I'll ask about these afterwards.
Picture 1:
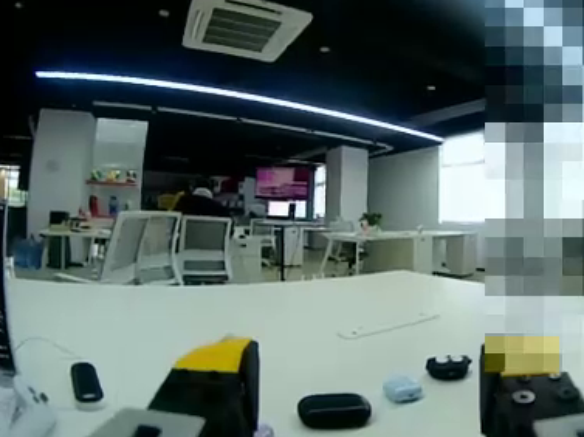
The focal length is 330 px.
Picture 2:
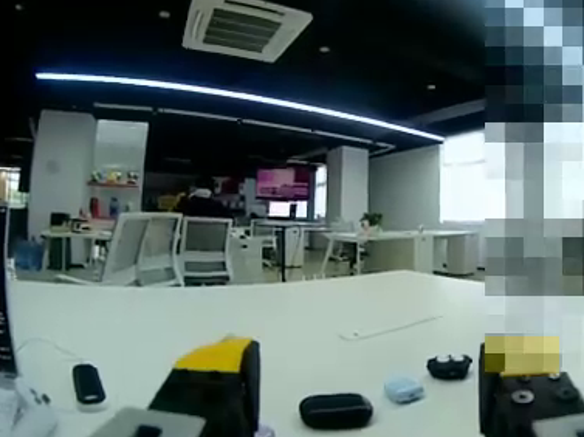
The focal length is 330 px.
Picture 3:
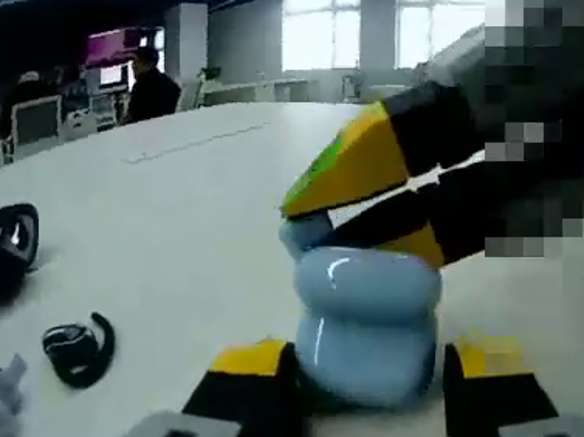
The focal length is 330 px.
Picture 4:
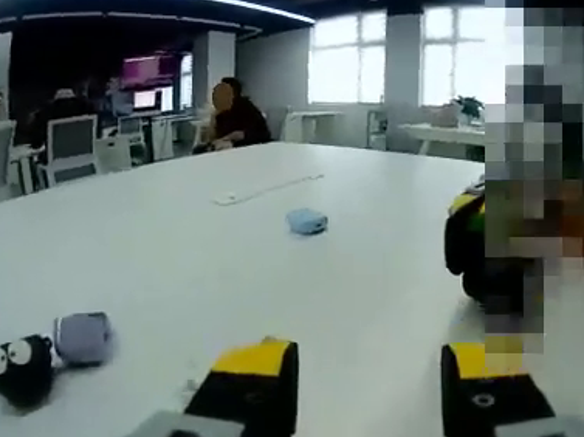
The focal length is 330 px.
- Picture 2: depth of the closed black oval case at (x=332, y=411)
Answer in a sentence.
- In camera coordinates, the closed black oval case at (x=332, y=411) has a depth of 359 mm.
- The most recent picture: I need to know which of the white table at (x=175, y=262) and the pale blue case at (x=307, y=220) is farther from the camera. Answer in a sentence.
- When the white table at (x=175, y=262) and the pale blue case at (x=307, y=220) are compared by camera distance, the farther is the pale blue case.
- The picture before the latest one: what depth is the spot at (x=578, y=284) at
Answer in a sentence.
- The spot at (x=578, y=284) has a depth from the camera of 129 mm.
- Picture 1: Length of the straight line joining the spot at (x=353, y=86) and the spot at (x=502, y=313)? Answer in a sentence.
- The distance separating the spot at (x=353, y=86) and the spot at (x=502, y=313) is roughly 3606 mm.
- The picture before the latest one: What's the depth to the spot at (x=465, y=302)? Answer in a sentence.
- The depth of the spot at (x=465, y=302) is 141 mm.
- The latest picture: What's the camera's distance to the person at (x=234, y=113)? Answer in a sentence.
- The z-distance from the camera to the person at (x=234, y=113) is 2678 mm.
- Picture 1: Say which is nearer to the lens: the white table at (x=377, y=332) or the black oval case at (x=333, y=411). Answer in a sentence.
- Comparing how far the white table at (x=377, y=332) and the black oval case at (x=333, y=411) are from the camera, the nearer is the black oval case.
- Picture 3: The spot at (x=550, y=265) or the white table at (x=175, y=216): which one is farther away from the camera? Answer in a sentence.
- Out of the spot at (x=550, y=265) and the white table at (x=175, y=216), the one further from the camera is the white table at (x=175, y=216).
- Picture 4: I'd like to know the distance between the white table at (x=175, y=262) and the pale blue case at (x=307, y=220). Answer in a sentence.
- The Euclidean distance from the white table at (x=175, y=262) to the pale blue case at (x=307, y=220) measures 185 mm.
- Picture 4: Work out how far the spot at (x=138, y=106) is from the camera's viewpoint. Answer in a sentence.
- In camera coordinates, the spot at (x=138, y=106) has a depth of 2968 mm.
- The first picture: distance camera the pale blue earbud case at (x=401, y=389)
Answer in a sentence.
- The distance from the camera to the pale blue earbud case at (x=401, y=389) is 404 mm.
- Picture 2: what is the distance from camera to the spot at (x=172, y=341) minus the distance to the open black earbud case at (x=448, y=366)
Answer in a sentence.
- The range offset of the spot at (x=172, y=341) beyond the open black earbud case at (x=448, y=366) is 189 mm.
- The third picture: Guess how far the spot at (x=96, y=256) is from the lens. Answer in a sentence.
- The distance between the lens and the spot at (x=96, y=256) is 217 mm.
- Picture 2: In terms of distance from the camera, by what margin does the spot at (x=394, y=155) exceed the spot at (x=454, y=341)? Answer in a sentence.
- The spot at (x=394, y=155) is more remote from the camera than the spot at (x=454, y=341) by 5636 mm.
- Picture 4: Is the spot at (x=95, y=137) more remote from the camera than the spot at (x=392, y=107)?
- no
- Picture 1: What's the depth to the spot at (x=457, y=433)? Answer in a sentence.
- Looking through the camera, the spot at (x=457, y=433) is about 300 mm away.
